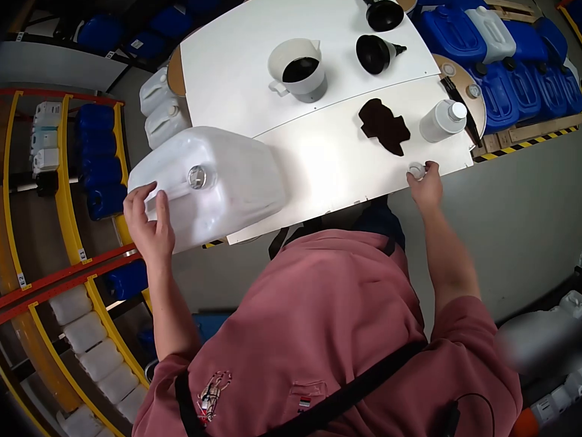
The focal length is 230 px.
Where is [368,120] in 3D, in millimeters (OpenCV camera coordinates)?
(225, -292, 619)

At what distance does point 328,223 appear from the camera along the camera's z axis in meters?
1.376

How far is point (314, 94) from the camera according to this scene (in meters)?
0.644

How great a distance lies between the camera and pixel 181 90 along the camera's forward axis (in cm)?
81.1

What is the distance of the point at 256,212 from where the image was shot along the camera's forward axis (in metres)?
0.509

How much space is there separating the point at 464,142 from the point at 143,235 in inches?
34.13

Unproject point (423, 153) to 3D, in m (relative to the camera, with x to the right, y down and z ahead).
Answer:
(0.399, -0.200, 0.601)

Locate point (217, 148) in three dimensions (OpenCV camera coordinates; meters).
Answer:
(-0.136, -0.125, 0.395)

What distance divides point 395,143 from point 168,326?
0.723m

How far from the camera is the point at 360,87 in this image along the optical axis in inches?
24.33

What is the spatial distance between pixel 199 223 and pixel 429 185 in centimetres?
50.9

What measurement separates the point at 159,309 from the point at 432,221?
1.841 ft

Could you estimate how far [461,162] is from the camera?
56.7 centimetres

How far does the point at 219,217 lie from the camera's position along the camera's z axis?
38.9 centimetres

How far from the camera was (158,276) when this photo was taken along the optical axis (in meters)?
0.329

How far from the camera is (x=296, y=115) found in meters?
0.689
